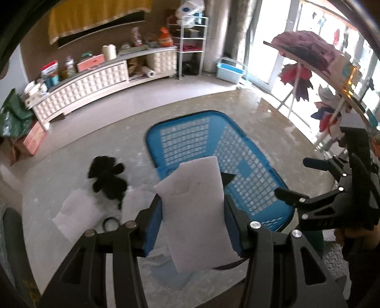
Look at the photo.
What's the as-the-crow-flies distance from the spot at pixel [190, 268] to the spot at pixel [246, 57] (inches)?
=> Around 83.8 inches
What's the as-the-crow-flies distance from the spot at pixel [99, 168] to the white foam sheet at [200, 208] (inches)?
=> Around 10.9 inches
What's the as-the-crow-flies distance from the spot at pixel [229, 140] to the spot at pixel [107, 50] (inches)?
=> Around 54.1 inches
